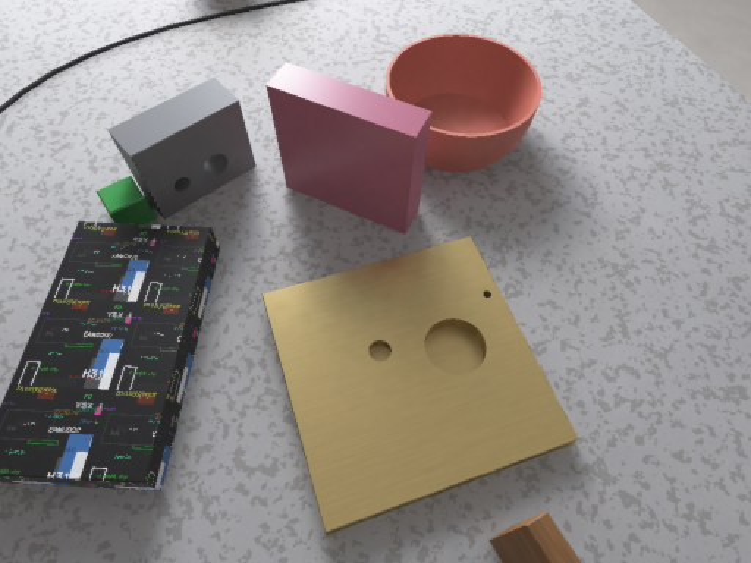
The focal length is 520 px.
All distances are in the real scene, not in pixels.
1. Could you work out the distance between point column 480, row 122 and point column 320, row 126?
16.5 cm
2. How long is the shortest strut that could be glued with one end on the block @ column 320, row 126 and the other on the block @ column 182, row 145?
3.2 cm
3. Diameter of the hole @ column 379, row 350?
1.4 cm
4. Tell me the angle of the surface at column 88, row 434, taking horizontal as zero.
0 deg
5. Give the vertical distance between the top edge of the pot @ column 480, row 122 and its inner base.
4.7 cm
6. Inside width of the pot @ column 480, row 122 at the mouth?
11.0 cm
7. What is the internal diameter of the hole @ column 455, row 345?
3.7 cm
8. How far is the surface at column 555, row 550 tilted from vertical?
89 deg
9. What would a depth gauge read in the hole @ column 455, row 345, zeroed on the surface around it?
1.1 cm
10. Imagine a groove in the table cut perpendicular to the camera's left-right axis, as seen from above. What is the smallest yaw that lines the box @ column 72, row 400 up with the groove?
1 deg
